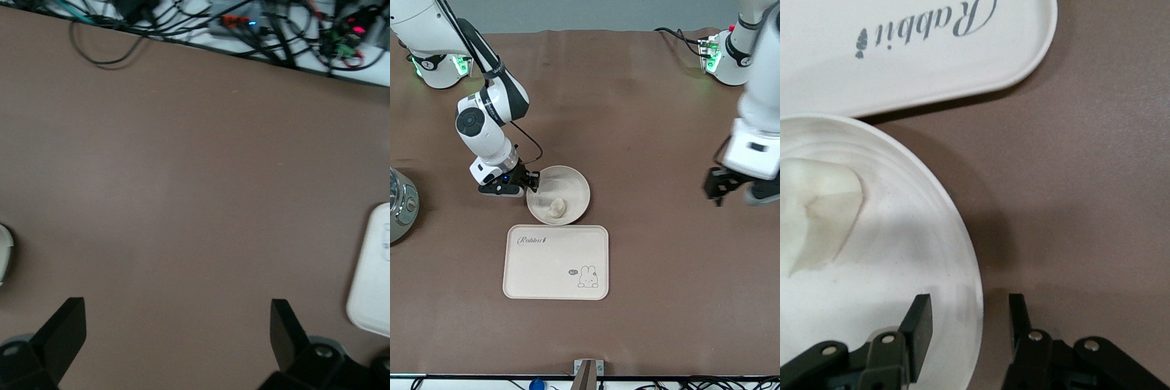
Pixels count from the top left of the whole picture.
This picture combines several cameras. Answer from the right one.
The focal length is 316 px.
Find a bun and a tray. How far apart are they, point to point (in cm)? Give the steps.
Bun: at (804, 223), depth ≈ 17.7 cm
Tray: at (826, 65), depth ≈ 18.9 cm
Offset across the image ≈ 9.5 cm
Depth offset = 18.9 − 17.7 = 1.2 cm
Total distance = √(offset across the image² + depth offset²) = √(9.5² + 1.2²) = 9.6 cm
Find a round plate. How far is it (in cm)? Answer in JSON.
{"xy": [911, 244], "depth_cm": 18.3}
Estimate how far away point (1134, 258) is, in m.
0.158
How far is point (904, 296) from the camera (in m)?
0.186
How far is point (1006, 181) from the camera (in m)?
0.171
